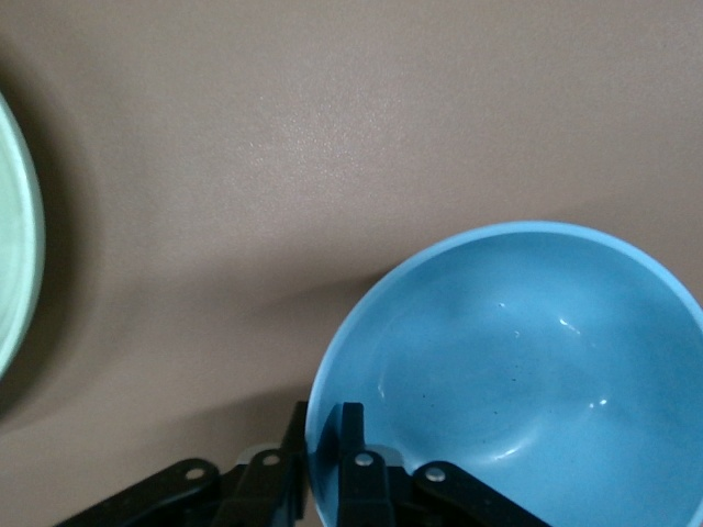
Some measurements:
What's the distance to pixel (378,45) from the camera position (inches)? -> About 6.7 in from the camera.
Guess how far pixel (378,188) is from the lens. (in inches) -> That's 6.9 in.
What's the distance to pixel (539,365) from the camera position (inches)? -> Its depth is about 6.7 in.
